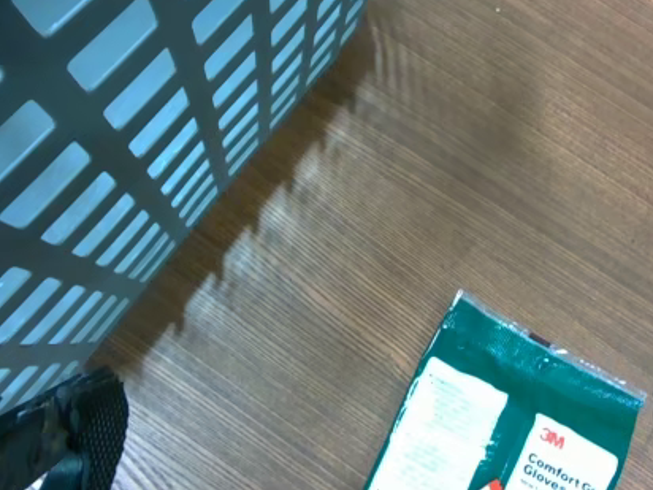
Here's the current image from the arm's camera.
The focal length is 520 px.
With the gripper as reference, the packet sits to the right.
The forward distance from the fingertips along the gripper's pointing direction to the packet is 14.6 centimeters.
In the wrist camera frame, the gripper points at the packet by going down.
